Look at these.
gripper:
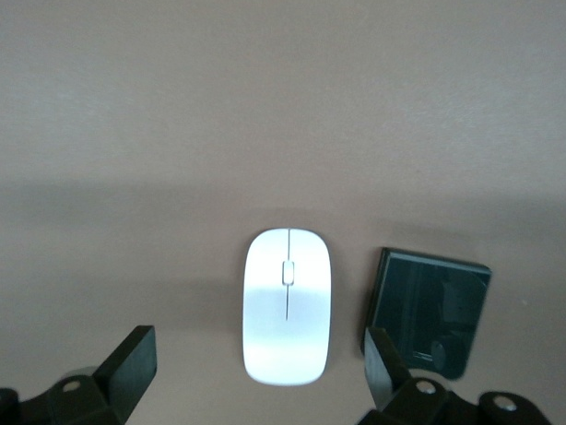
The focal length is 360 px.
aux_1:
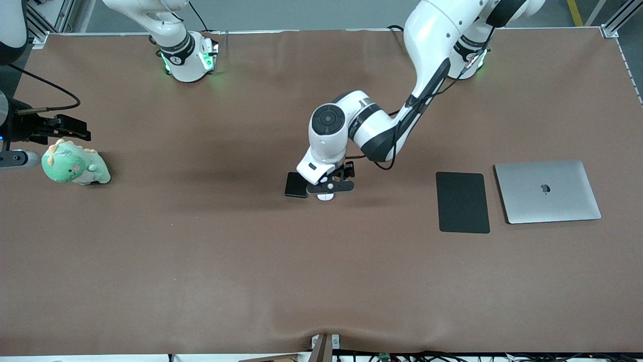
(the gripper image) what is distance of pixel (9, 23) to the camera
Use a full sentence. The camera depth at pixel (9, 23) is 9.1 in.
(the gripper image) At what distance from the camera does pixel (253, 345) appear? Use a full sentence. The estimated depth of pixel (253, 345) from the camera is 9.1 in.
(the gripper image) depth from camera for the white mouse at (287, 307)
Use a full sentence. The z-distance from the camera to the white mouse at (287, 307) is 8.9 in.
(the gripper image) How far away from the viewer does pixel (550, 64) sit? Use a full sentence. By my estimate, pixel (550, 64) is 9.1 in from the camera.
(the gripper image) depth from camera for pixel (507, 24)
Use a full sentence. The distance from the camera to pixel (507, 24) is 9.0 in.
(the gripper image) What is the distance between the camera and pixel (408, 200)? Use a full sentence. The estimated depth of pixel (408, 200) from the camera is 9.6 in.
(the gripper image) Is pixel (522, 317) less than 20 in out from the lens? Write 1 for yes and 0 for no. 1
